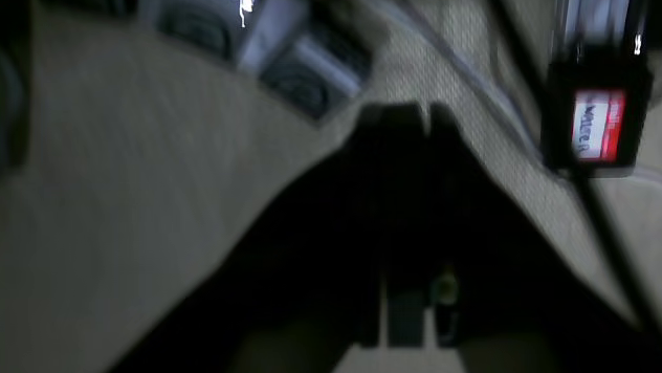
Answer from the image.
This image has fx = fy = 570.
Q1. Camera-to-point at (10, 273) range (inches)? Just the number.
A1. 36.8

Q2. Tell me the distance between the camera and the point at (610, 203). In inches, please. Just the number.
A2. 30.7

Q3. Which sits in front relative to the camera, the point at (214, 57) or the point at (639, 269)?
A3. point at (214, 57)

Q4. How far is the point at (655, 114) to the point at (10, 273) (inches)? Just the number.
A4. 37.6

Q5. What is the distance between the camera and the point at (655, 114) (inches)? Just the number.
A5. 26.6

Q6. What depth does the camera see the point at (28, 330) at (inches)? Just the number.
A6. 39.7

